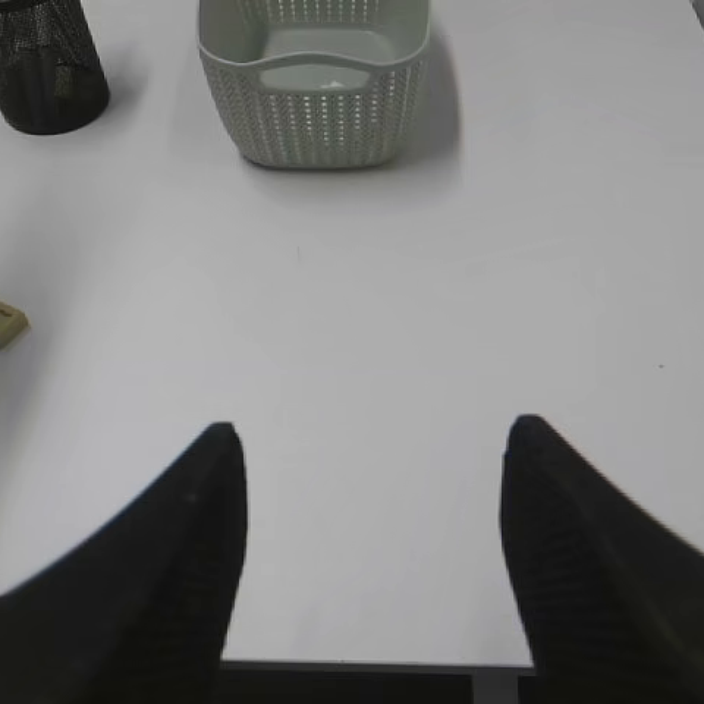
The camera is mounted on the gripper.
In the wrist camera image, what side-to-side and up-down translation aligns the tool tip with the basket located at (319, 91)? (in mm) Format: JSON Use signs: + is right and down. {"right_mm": -29, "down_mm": -22}
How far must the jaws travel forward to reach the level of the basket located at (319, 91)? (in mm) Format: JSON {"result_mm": 347}
